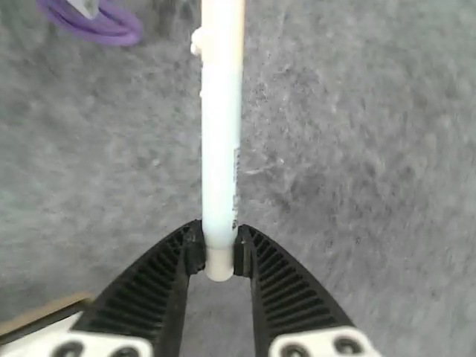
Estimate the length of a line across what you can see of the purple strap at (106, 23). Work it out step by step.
Real span: about 4.9 cm
Edges: (53, 23), (140, 23)
Span in pixels = 140 - 53 = 87 px
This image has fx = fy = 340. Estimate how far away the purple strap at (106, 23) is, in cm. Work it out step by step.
Distance = focal length * real span / span in pixels = 340 * 4.9 / 87 = 19.1 cm
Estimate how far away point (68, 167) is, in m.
0.210
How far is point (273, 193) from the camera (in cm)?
23.1
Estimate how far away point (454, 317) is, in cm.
27.2
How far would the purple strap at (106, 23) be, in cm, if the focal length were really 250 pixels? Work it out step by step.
Distance = focal length * real span / span in pixels = 250 * 4.9 / 87 = 14.1 cm
